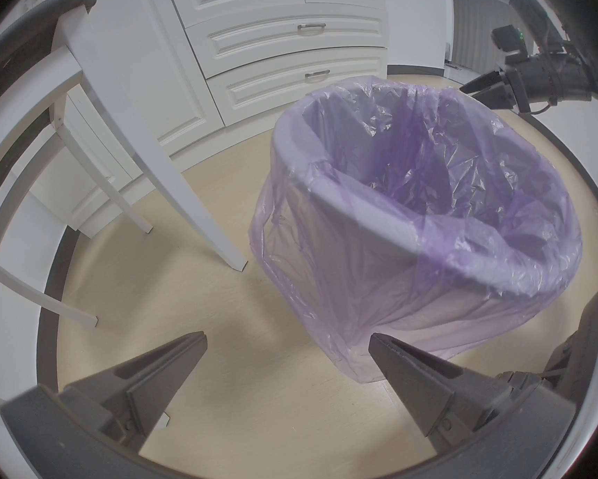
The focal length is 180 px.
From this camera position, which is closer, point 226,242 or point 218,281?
point 226,242

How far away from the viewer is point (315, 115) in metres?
0.14

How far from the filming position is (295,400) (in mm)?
199

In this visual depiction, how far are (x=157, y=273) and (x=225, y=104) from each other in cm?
57.8

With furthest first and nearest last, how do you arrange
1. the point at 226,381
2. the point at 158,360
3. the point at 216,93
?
1. the point at 216,93
2. the point at 226,381
3. the point at 158,360

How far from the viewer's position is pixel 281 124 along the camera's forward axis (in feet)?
0.35

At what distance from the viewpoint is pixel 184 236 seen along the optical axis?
1.329 ft

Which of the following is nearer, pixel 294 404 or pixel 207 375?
pixel 294 404

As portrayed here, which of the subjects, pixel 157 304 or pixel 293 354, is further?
pixel 157 304

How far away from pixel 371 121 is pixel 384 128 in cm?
1.8

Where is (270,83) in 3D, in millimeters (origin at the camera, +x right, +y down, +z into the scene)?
(-90, -556, 516)

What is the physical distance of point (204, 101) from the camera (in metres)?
0.46

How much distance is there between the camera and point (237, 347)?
0.25 metres

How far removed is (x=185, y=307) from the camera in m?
0.30

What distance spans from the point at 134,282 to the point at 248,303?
34.1 cm

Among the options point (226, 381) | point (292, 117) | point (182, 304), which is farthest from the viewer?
point (182, 304)

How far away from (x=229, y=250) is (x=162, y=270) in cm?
22.4

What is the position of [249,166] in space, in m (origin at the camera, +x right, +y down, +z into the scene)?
(-0.151, -0.229, 0.531)

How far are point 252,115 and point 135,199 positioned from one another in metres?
0.57

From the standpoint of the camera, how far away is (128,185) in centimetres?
50.3

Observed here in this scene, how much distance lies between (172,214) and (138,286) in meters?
0.23

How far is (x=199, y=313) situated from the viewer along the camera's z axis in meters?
0.29

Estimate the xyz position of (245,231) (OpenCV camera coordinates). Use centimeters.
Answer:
(-11.7, -1.8, 38.4)
